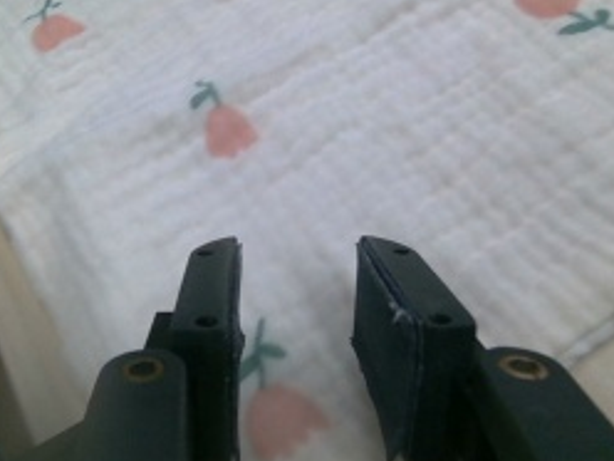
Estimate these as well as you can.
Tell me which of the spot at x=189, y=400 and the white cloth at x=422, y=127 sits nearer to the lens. That would be the spot at x=189, y=400.
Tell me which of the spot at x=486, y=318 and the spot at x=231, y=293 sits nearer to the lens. That would be the spot at x=231, y=293.
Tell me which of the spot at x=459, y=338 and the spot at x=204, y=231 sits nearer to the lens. That would be the spot at x=459, y=338.
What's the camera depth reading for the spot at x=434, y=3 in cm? The spot at x=434, y=3 sits about 16.7 centimeters away.
